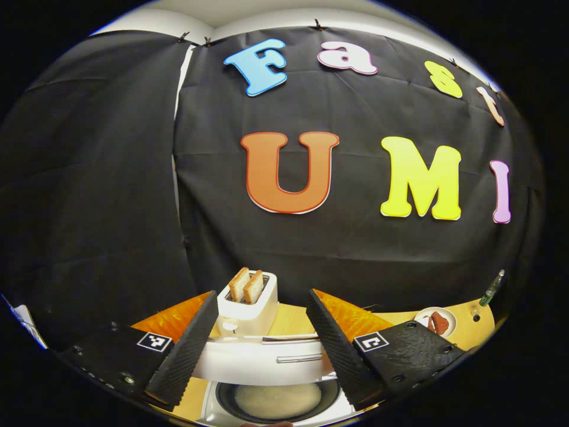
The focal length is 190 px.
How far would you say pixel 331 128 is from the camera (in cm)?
54.0

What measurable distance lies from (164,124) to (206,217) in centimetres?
44.8

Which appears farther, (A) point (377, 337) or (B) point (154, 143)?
(B) point (154, 143)

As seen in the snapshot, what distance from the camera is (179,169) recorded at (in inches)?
24.52

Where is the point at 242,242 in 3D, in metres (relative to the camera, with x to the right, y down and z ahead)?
(-0.147, 0.116, 0.651)

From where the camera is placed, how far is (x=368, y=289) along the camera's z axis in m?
0.615

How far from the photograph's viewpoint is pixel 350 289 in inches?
24.76

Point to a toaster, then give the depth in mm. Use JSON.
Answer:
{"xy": [248, 308], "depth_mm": 382}

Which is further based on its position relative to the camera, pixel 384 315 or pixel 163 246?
pixel 163 246

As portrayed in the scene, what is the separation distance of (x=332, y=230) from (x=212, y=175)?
1.522 feet

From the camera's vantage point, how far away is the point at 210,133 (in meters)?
0.597

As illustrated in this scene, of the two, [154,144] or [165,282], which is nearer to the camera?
[154,144]

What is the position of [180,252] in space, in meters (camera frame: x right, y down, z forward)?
(-0.417, 0.178, 0.665)

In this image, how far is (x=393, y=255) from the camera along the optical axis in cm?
57.5

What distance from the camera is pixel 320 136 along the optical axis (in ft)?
1.806

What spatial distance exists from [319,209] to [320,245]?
137 mm

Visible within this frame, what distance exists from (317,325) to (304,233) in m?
0.502

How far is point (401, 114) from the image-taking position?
0.474 metres
